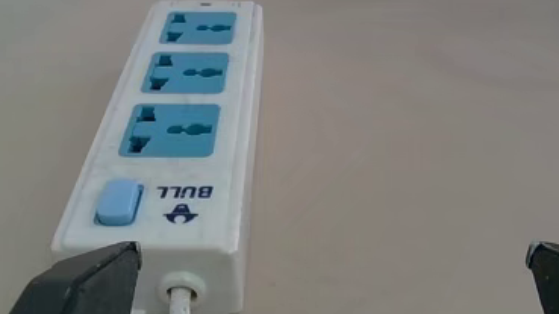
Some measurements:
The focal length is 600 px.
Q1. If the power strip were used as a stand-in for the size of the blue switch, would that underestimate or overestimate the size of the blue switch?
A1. overestimate

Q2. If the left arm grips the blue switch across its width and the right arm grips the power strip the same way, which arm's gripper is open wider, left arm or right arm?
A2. right arm

